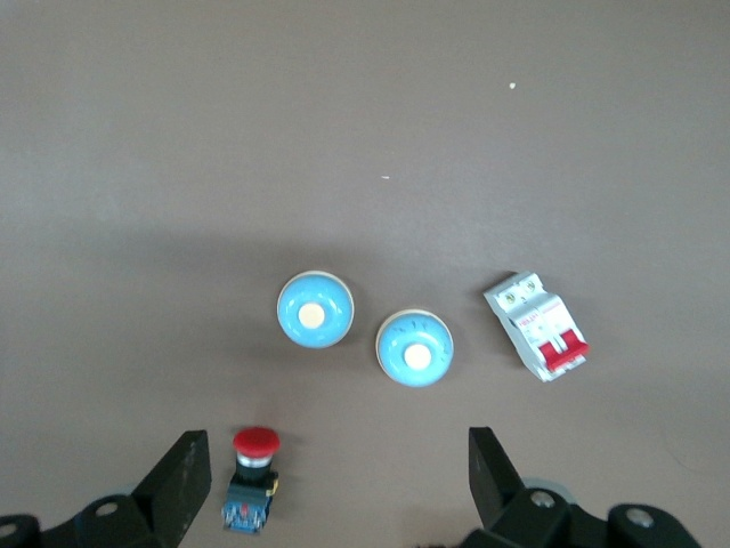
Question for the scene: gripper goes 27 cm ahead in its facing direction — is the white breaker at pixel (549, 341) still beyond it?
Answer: no
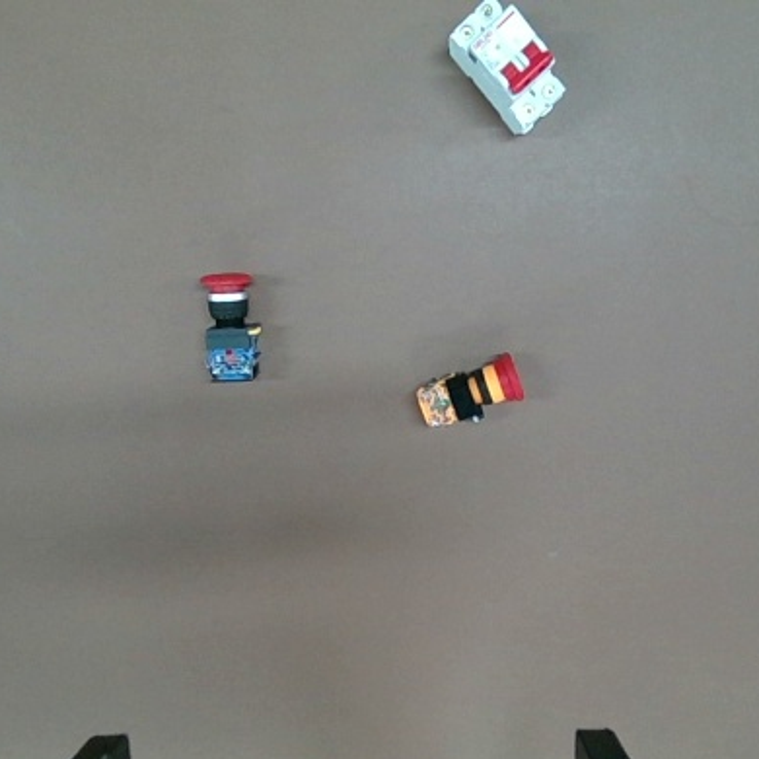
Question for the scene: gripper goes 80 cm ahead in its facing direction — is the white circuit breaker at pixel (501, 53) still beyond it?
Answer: no
